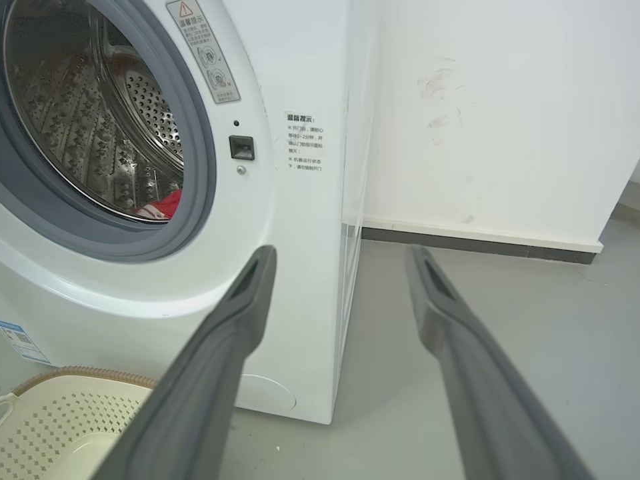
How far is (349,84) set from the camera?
25.1cm

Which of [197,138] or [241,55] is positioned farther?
[197,138]

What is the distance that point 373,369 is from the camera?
0.662 metres

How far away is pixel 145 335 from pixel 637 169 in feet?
5.713

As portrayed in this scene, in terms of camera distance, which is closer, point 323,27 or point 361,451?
point 323,27

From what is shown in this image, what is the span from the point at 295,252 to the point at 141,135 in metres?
0.578

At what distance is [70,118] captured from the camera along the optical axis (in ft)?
2.054

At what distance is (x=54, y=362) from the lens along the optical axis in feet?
2.022

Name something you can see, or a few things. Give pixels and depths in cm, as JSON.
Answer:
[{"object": "clothes", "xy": [161, 207], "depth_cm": 58.8}, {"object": "basket", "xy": [39, 427], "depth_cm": 48.6}]

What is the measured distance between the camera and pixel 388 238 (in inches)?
40.54

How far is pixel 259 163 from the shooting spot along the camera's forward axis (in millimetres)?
319

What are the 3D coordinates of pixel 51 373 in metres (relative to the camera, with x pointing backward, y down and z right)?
(-0.480, 0.194, -0.391)

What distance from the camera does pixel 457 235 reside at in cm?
94.6

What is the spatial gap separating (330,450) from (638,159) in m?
0.952

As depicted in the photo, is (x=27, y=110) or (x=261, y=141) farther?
(x=27, y=110)

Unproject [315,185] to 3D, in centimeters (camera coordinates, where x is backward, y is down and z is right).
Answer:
(-29.9, -5.1, -0.4)

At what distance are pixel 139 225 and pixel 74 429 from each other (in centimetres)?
35.5

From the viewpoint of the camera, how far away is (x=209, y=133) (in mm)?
316
